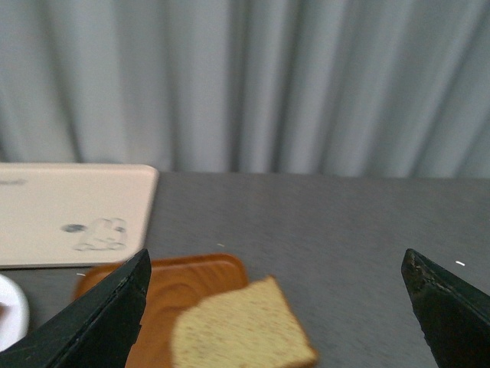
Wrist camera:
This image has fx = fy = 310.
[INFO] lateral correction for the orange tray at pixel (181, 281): Left
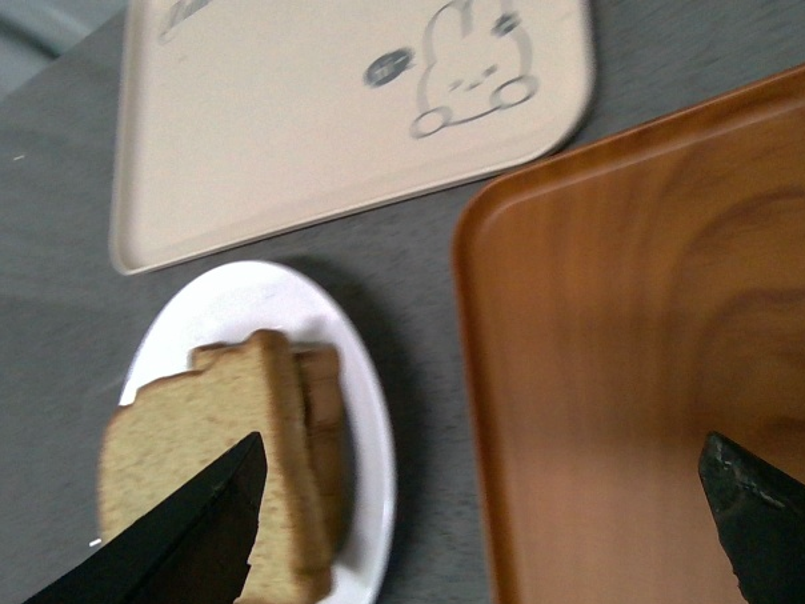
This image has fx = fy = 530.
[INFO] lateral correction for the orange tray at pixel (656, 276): Right
